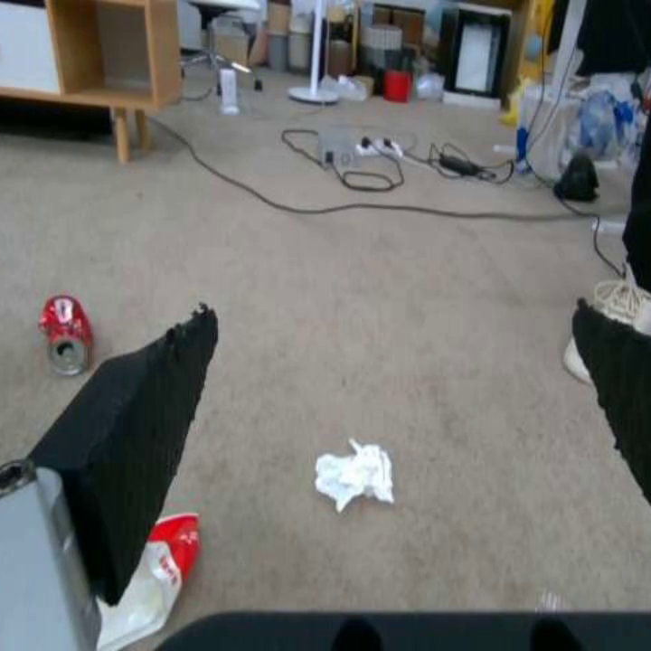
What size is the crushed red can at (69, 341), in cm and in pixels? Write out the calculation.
Real size ≈ 13.5 cm
Edges: (54, 295), (80, 373)
Apparent size = √((80 - 54)² + (373 - 295)²) = 82 px
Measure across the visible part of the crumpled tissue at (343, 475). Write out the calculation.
Real size ≈ 10.8 cm
Edges: (315, 481), (392, 467)
Apparent size = √((392 - 315)² + (481 - 467)²) = 78 px
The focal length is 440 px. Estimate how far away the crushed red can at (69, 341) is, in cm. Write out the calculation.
Distance from the camera = focal length · real size / apparent size = 440 · 13.5 / 82 = 72.4 cm
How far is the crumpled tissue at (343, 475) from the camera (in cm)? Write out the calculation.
Distance from the camera = focal length · real size / apparent size = 440 · 10.8 / 78 = 60.9 cm
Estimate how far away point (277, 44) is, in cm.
370.7
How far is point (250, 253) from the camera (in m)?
1.106
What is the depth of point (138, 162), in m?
1.547
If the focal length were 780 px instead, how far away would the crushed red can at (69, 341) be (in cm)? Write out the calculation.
Distance from the camera = focal length · real size / apparent size = 780 · 13.5 / 82 = 128.4 cm
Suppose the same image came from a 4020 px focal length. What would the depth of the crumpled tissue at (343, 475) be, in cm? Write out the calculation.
Distance from the camera = focal length · real size / apparent size = 4020 · 10.8 / 78 = 556.6 cm
